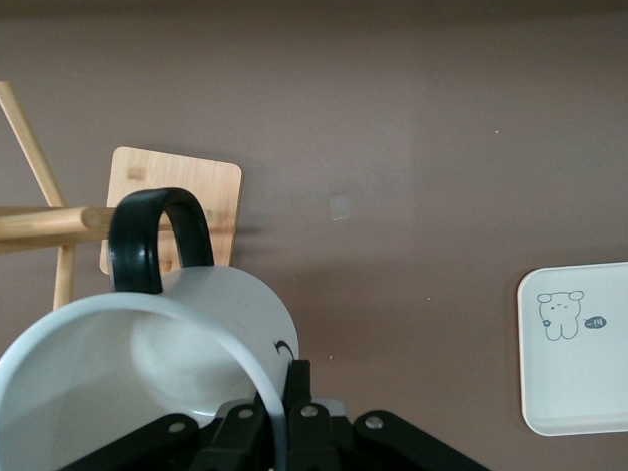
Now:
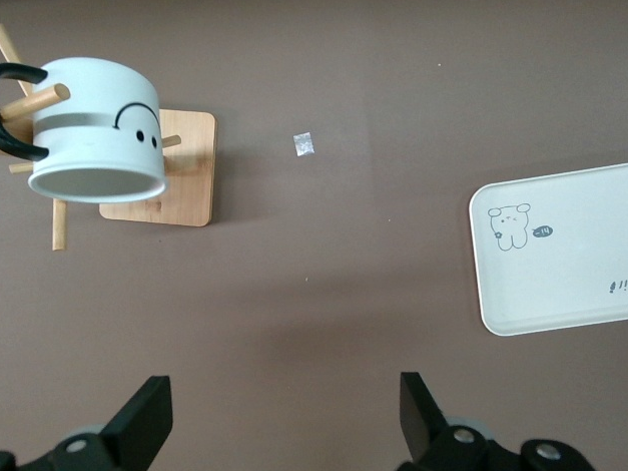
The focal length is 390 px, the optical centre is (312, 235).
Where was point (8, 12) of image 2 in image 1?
[13, 32]
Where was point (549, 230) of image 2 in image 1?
[602, 322]
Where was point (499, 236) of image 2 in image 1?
[547, 323]
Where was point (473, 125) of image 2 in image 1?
[528, 201]
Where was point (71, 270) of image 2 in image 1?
hidden
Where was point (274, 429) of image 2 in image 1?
out of view
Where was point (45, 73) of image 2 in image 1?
moved
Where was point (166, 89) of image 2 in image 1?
[188, 133]
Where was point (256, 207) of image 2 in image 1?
[281, 274]
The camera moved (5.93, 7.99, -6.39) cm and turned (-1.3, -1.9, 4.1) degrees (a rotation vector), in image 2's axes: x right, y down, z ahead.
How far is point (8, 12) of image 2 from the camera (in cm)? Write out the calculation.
In image 1: (13, 32)
Lens distortion: small
With the camera's turn undone = (13, 32) rotated by (1.3, 1.9, -4.1) degrees = (16, 47)
Parallax in y = 47 - 12 = 35 px
Pixels from centre = 47 - 235 = -188 px
Depth = (focal length · move down - pixels from centre · move ahead) / parallax = (390 · 7.99 - (-188) · (-6.39)) / 35 = (3116.1 - 1201.32) / 35 = 1914.78 / 35 = 54.7 cm
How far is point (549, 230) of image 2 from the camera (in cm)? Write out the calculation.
In image 1: (602, 322)
Lens distortion: small
With the camera's turn undone = (602, 322) rotated by (1.3, 1.9, -4.1) degrees = (627, 293)
Parallax in x = 627 - 549 = 78 px
Pixels from centre = 627 - 312 = 315 px
Depth = (focal length · move right - pixels from centre · move ahead) / parallax = (390 · 5.93 - 315 · (-6.39)) / 78 = (2312.7 - (-2012.85)) / 78 = 4325.55 / 78 = 55.5 cm
